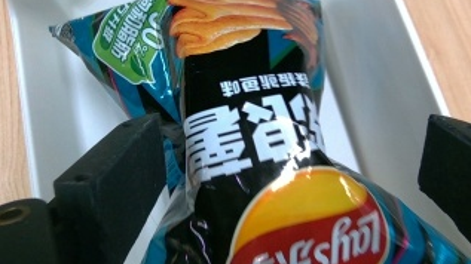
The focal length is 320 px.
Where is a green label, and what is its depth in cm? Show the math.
Pixel: (127, 40)
Edges: (126, 77), (131, 3)
Size in the image = sqrt((131 - 126)**2 + (77 - 3)**2) = 74 px
True size ~ 3.5 cm
Distance from the camera = focal length * true size / size in the image = 320 * 3.5 / 74 = 15.1 cm
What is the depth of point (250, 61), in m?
0.118
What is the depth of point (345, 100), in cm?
23.4
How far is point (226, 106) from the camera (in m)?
0.107
